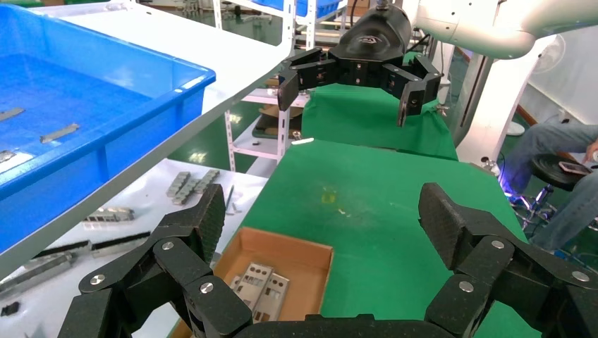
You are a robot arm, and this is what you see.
Q1. Could you estimate how far the box at pixel <311, 270> is from the camera? I need it in centimetres. Just the number.
A1. 56.6

Q2. Could you estimate how far point <120, 26> is from the camera? I need it in centimetres. Just the number.
A2. 70.3

Q3. Could you estimate how far point <92, 14> is from the camera? I need it in centimetres. Just the number.
A3. 71.8

Q4. Could you estimate how far point <80, 201> is from the camera? I need it in centimetres. Just the number.
A4. 27.8

Q5. Could you estimate how far point <200, 184> is from the camera? I need it in centimetres. Just the number.
A5. 91.6

Q6. Could you estimate how far point <41, 290> is from the camera? I need it in centimetres. Just the number.
A6. 61.5

Q7. Estimate the true distance between point <346, 257> and the box at pixel <311, 270>. I need it in centimetres. Just the number.
A7. 8.1

